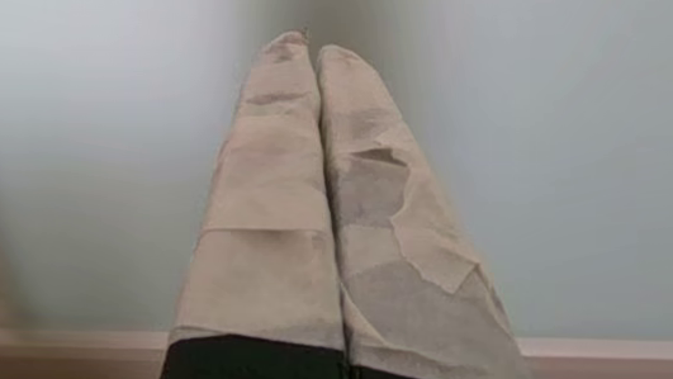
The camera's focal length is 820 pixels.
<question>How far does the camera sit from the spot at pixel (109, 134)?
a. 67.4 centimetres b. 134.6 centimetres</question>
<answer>a. 67.4 centimetres</answer>
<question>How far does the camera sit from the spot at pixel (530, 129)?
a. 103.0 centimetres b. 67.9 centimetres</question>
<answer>b. 67.9 centimetres</answer>
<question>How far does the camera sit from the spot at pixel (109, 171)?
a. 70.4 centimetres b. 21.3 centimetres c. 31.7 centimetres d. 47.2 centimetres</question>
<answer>a. 70.4 centimetres</answer>
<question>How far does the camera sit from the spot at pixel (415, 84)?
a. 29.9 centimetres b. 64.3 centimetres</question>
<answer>b. 64.3 centimetres</answer>
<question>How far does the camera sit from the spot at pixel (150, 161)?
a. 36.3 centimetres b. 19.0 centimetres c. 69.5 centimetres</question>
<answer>c. 69.5 centimetres</answer>
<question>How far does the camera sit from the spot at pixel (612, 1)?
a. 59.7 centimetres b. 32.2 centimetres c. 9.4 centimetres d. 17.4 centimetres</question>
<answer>a. 59.7 centimetres</answer>
